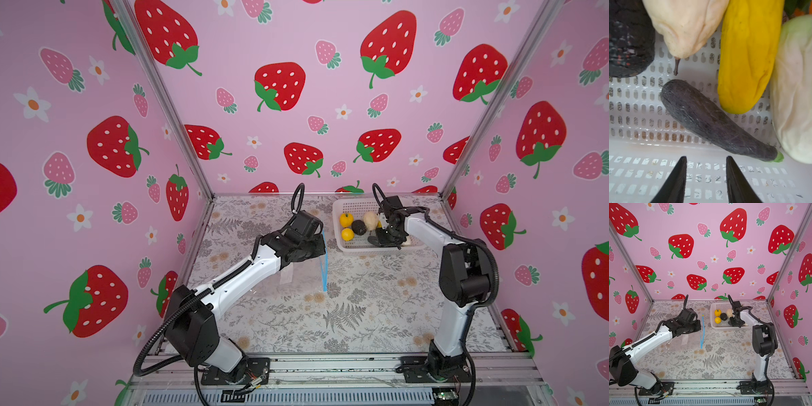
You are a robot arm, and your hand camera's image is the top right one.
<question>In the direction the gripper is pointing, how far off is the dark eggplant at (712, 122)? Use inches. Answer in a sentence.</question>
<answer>Along the gripper's pointing direction, the dark eggplant at (712, 122) lies ahead of the fingertips by 1.2 inches.</answer>
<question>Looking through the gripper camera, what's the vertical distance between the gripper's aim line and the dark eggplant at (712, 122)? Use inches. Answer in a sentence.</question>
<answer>For the arm to point straight at the dark eggplant at (712, 122), its up/down shift in the gripper's own frame is 0.6 inches up.</answer>
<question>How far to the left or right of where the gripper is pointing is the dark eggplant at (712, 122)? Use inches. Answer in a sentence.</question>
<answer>To be in line with the dark eggplant at (712, 122), the fingertips should slide 0.3 inches to the right.</answer>
